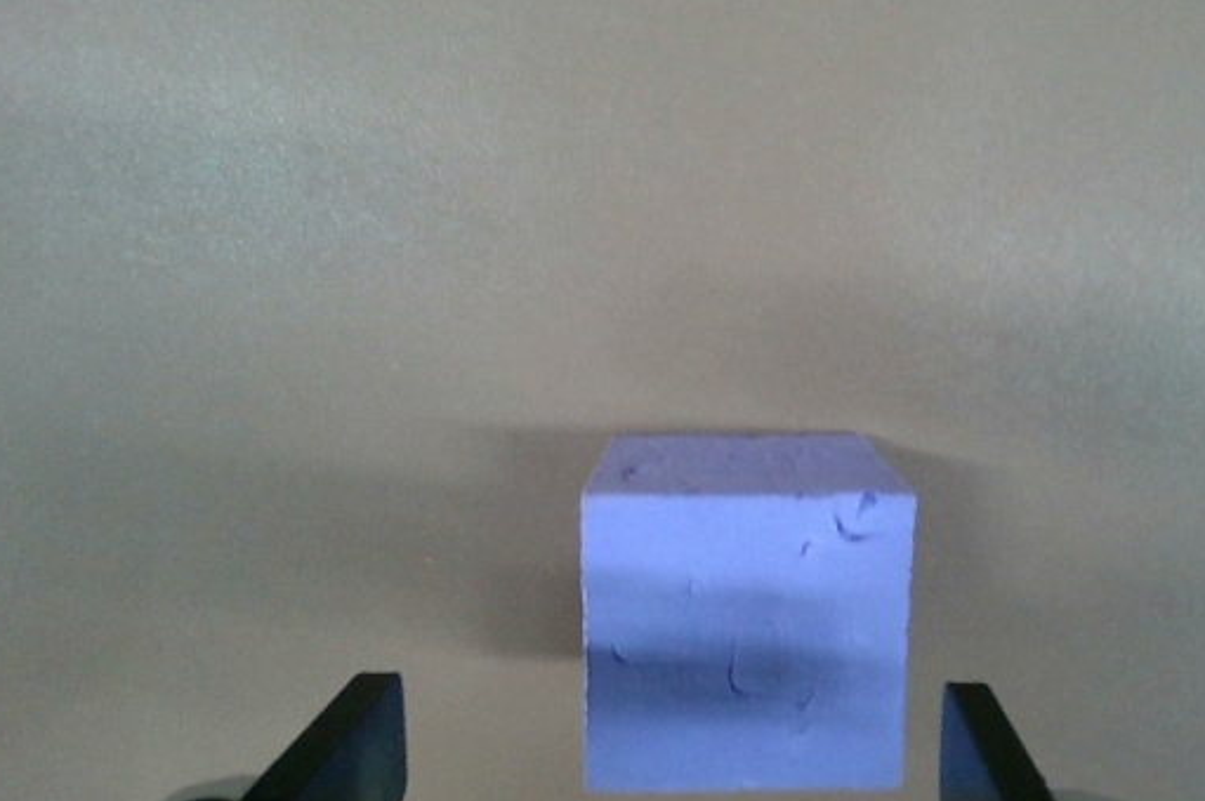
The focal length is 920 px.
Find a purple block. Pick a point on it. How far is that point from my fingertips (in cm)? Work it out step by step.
Where the fingertips would meet: at (673, 727), depth ~ 16.4 cm
Purple block: at (751, 608), depth ~ 17.2 cm
Forward = object depth - fingertip depth = 17.2 - 16.4 = 0.8 cm
Right of the fingertips ~ 1.4 cm
Down from the fingertips ~ -2.0 cm
Distance = sqrt(forward**2 + right**2 + down**2) = sqrt(0.8**2 + 1.4**2 + (-2.0)**2) = 2.6 cm
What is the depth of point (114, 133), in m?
0.21
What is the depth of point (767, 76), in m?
0.21
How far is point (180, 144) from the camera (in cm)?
21.0
